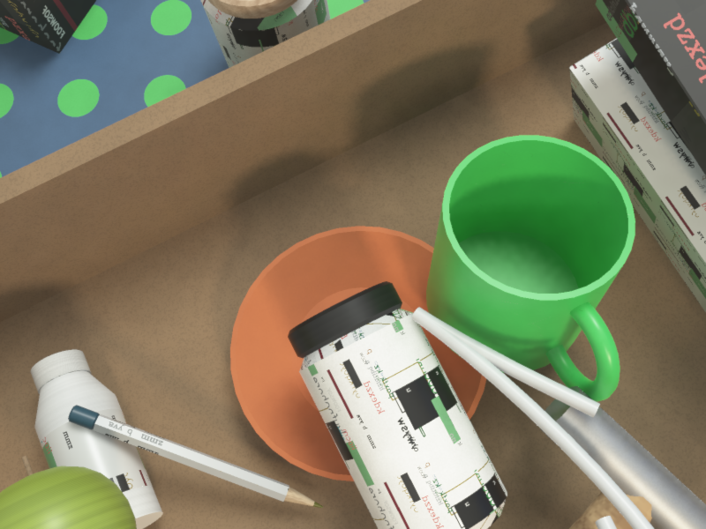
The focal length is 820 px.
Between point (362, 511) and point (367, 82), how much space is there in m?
0.237

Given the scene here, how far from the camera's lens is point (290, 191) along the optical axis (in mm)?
515

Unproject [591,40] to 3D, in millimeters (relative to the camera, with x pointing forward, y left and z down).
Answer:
(531, -154, -144)

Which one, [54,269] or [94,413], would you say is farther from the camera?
[54,269]

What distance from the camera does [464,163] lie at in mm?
388

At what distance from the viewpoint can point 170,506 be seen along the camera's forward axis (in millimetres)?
461

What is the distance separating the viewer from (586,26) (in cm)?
52.5

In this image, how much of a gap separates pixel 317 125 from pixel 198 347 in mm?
148

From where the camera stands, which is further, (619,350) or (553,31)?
(553,31)

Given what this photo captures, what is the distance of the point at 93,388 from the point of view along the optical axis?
0.451 meters

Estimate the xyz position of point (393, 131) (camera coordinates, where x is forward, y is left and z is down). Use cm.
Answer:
(52.2, -2.5, -8.4)

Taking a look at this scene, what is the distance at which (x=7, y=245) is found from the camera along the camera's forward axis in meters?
0.433

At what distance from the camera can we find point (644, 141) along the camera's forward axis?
0.425 metres

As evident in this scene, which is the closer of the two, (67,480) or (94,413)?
(67,480)

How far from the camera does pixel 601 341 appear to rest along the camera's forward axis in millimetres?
361

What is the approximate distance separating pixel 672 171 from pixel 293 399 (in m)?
0.237

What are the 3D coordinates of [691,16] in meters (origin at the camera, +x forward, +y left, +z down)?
(0.361, -0.148, -0.109)

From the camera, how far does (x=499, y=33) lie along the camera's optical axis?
1.579ft

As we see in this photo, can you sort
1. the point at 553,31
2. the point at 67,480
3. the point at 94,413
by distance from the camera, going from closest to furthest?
the point at 67,480, the point at 94,413, the point at 553,31

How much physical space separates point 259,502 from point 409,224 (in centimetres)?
18.4

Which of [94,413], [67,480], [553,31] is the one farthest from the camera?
[553,31]

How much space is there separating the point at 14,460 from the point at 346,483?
193 millimetres

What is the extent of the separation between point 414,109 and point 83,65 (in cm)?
23.0
